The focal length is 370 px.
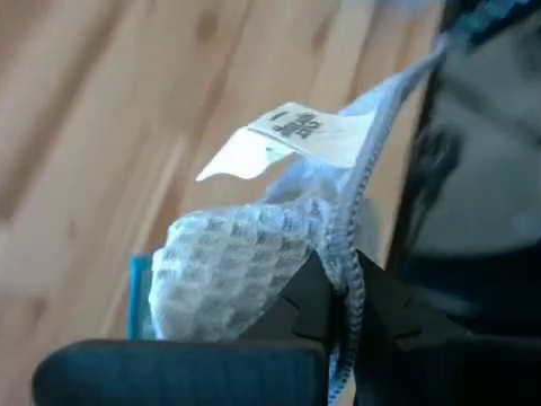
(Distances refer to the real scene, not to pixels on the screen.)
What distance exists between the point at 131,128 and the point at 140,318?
15.1 centimetres

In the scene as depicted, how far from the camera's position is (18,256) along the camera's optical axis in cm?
27.0

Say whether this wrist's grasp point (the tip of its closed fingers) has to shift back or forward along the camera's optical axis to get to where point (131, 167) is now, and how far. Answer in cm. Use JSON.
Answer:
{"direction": "forward", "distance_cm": 19.5}

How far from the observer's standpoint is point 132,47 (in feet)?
1.04

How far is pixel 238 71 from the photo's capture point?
1.134 feet

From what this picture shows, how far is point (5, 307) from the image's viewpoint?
264mm

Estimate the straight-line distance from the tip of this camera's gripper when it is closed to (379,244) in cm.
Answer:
27.9

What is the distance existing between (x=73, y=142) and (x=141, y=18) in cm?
12.2

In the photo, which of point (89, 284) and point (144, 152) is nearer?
point (89, 284)

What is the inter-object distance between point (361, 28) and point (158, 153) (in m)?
0.27

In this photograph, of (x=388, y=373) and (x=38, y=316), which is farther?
(x=38, y=316)

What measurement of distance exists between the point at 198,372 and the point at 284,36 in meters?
0.38

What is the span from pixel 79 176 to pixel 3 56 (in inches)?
3.94

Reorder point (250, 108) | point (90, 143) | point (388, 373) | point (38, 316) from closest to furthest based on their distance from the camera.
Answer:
point (388, 373)
point (38, 316)
point (90, 143)
point (250, 108)

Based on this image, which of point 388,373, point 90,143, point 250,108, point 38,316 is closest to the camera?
point 388,373

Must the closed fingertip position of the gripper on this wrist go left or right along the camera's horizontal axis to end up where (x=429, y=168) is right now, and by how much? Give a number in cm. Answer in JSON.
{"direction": "right", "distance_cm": 16.1}

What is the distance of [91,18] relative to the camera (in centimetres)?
30.9

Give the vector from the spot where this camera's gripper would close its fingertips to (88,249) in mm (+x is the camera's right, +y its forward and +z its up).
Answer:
(-155, 177, -15)

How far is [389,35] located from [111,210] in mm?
352

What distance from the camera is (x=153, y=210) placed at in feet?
1.00

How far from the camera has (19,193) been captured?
0.28m

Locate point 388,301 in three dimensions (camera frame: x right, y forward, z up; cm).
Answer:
(2.3, 7.0, -2.0)

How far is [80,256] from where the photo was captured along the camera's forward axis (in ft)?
0.93

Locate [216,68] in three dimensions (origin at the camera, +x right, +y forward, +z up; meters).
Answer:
(-0.048, 0.339, 0.122)

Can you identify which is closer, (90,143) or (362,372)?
(362,372)

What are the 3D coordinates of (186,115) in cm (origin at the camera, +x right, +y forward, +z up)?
(-7.2, 32.3, 7.5)

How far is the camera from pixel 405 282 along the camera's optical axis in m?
0.38
